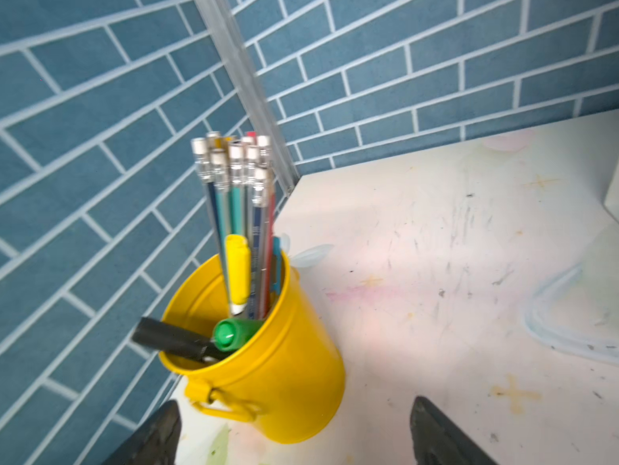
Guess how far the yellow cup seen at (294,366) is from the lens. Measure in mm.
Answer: Looks like 156 millimetres.
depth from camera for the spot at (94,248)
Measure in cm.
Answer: It's about 27.4 centimetres away.
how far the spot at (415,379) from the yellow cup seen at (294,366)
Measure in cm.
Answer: Approximately 10.1 centimetres.
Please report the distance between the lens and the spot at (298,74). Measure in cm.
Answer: It's about 46.8 centimetres away.
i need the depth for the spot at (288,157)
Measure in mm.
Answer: 565 millimetres from the camera.
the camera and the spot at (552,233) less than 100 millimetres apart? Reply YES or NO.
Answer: NO.
